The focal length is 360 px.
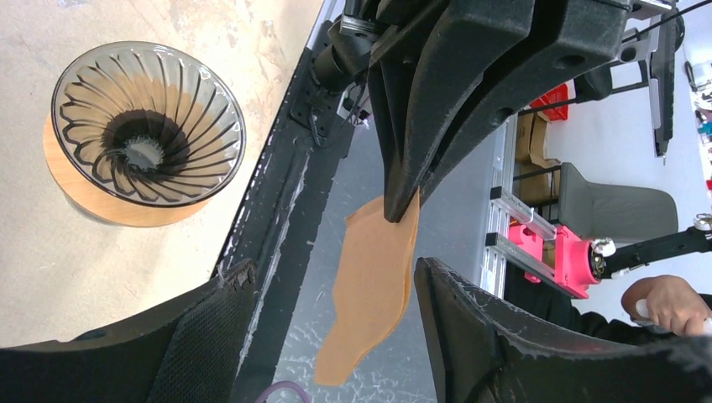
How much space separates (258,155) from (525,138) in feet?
8.12

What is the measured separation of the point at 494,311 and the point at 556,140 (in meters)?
2.98

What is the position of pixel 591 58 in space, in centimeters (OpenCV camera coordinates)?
(6.4, -4.1, 9.9)

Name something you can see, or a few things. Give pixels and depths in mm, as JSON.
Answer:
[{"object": "dripper", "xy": [147, 122], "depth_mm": 278}, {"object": "coffee filter", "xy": [374, 285], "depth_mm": 187}]

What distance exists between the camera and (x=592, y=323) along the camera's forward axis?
0.96m

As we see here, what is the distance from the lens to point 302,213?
504mm

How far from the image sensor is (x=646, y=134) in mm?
2241

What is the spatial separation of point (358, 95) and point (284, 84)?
0.12m

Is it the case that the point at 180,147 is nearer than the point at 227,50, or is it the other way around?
the point at 180,147

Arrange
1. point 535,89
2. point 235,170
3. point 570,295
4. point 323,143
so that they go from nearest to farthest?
1. point 535,89
2. point 235,170
3. point 323,143
4. point 570,295

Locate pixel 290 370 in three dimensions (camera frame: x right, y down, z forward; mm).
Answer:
(-90, 209, 454)

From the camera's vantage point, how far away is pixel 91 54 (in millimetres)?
211

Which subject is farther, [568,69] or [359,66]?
[359,66]

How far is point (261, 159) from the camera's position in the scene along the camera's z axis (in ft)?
1.59

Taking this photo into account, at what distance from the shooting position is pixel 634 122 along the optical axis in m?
2.32

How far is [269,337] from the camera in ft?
1.46

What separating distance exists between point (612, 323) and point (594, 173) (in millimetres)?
1773

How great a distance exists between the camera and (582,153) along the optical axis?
2.48 meters
